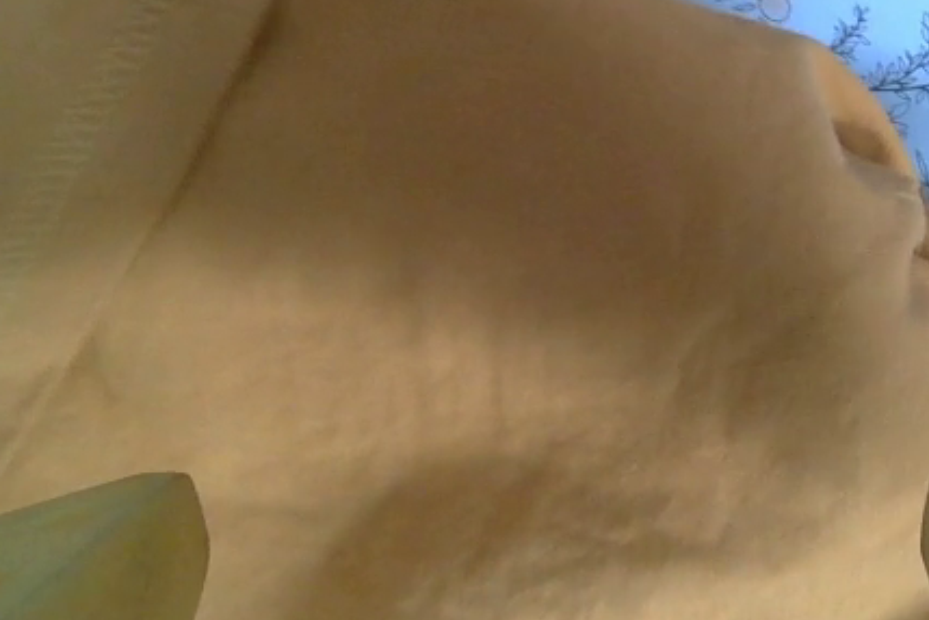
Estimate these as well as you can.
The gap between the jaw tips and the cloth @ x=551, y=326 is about 41 mm.
